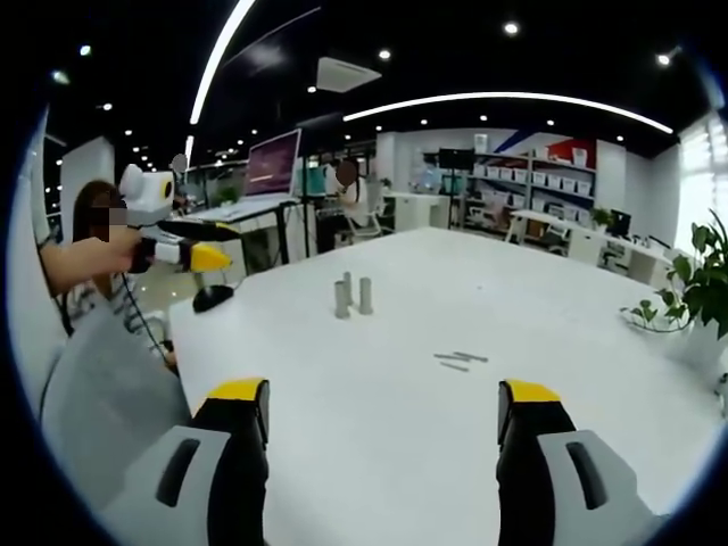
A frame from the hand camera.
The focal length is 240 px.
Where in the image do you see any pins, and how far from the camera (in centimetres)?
[342, 299], 40.5cm
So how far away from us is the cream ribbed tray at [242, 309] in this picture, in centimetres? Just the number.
Not found.
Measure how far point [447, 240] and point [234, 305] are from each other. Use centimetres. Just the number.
81.5
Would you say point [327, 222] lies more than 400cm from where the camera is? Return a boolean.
False
